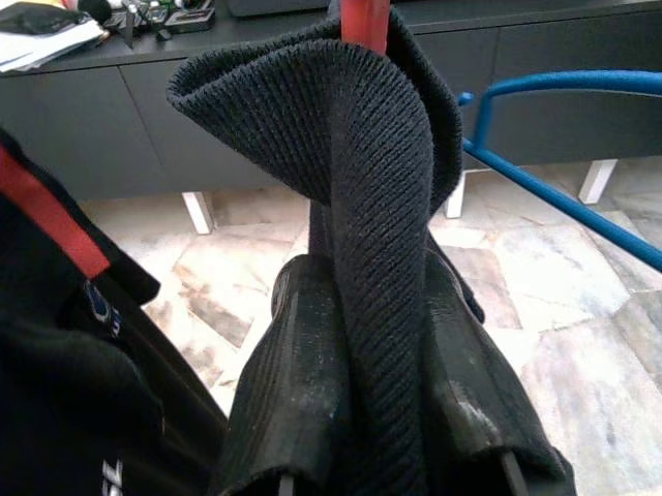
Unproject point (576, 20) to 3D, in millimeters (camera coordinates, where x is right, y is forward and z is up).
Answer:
(471, 811, 442)

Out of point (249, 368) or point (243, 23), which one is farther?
point (243, 23)

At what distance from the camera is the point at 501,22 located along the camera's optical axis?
0.81 metres

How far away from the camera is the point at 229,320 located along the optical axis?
104.0cm

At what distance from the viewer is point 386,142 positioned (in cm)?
6.4

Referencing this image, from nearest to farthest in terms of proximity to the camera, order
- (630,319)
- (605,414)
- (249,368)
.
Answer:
(249,368), (605,414), (630,319)

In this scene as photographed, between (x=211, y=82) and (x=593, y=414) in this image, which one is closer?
(x=211, y=82)

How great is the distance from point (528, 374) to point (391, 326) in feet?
3.03

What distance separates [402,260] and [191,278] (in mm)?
1175

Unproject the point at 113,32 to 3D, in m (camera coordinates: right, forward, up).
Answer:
(-0.510, 0.953, 0.492)

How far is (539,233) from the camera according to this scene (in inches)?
45.17

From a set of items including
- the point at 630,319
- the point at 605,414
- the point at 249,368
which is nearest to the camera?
the point at 249,368

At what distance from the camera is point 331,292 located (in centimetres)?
6.9

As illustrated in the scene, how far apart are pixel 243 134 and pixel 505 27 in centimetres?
91.7

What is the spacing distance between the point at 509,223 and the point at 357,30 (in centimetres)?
121.7

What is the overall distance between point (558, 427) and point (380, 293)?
2.921 feet

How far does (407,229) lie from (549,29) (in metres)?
0.96

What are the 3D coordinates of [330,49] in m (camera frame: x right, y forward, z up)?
(-0.001, 0.065, 0.031)

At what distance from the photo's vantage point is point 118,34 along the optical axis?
0.95 m

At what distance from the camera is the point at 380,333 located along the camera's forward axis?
61 millimetres

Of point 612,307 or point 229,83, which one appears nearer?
point 229,83

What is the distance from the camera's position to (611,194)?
48.48 inches

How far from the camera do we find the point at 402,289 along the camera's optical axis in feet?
0.20
